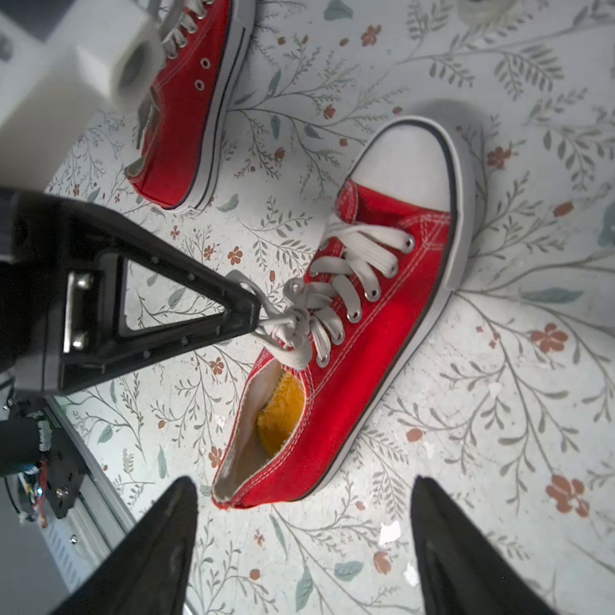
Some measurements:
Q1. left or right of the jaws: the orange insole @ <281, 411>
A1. Left

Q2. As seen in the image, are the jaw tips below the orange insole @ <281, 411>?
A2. Yes

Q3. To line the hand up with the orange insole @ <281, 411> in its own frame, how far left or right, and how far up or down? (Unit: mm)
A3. 18 mm left, 72 mm down

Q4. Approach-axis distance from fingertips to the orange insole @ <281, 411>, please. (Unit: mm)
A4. 109 mm

